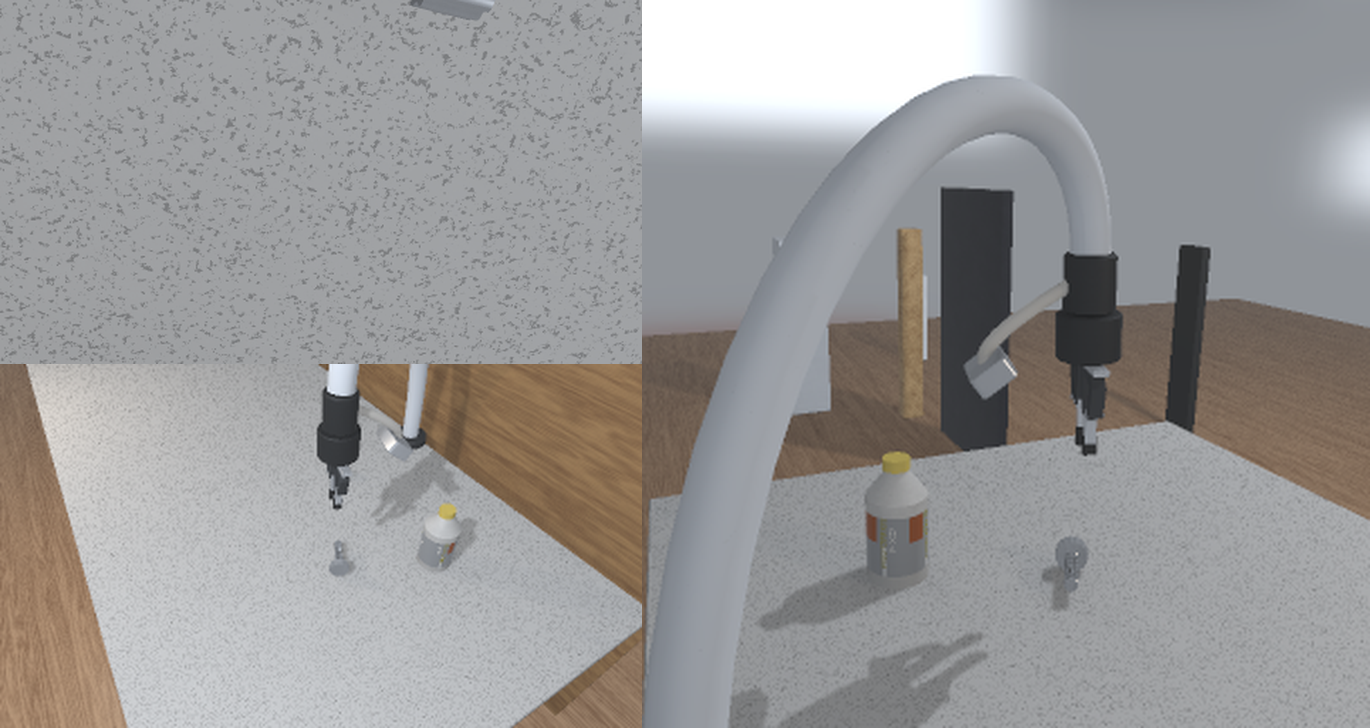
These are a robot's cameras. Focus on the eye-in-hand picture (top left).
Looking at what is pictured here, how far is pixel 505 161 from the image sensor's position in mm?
306

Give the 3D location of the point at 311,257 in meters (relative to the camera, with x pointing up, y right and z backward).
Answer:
(-0.023, -0.003, -0.323)

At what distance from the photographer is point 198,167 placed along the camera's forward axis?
30.0cm

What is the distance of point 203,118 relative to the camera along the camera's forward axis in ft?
0.953

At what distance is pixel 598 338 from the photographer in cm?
35.1

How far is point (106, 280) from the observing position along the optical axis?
324mm

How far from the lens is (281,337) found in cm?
34.3

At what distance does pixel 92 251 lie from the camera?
1.037 feet

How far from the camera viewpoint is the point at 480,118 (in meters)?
0.296

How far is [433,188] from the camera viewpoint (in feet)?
1.016
